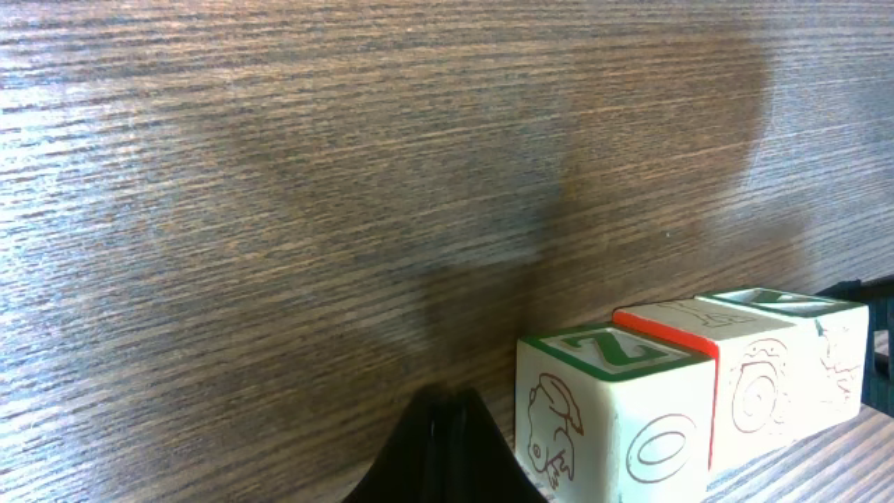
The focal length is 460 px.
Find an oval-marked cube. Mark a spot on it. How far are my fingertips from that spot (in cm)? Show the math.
Where the fingertips would meet: pixel (444, 413), depth: about 9.5 cm
Oval-marked cube: pixel (612, 386), depth: about 8.1 cm
Forward = object depth - fingertip depth = 8.1 - 9.5 = -1.4 cm
Right of the fingertips: about 3.0 cm
Down from the fingertips: about -1.0 cm
Straight-line distance = sqrt(forward^2 + right^2 + down^2) = sqrt((-1.4)^2 + 3.0^2 + (-1.0)^2) = 3.5 cm
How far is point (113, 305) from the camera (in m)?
0.07
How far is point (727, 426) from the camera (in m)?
0.10
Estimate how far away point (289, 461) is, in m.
0.09
